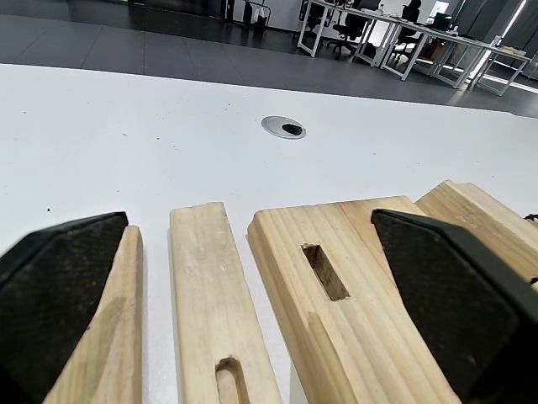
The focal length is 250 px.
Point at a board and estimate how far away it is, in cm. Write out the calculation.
Pixel: (224, 365)
Opposite edges: (177, 317), (252, 300)
Span in pixels = √((252 − 177)² + (317 − 300)²) = 77 px
Actual span ≈ 3.5 cm
Distance = focal length × actual span ÷ span in pixels = 250 × 3.5 ÷ 77 = 11.4 cm
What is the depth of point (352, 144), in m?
0.351
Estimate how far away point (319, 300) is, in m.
0.130
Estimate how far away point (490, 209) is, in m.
0.214
